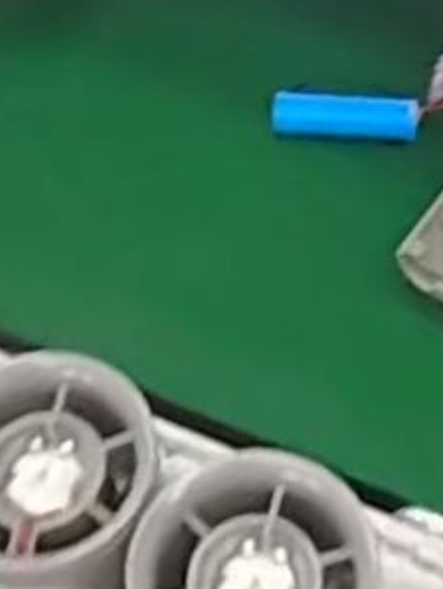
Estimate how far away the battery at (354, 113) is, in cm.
45.7
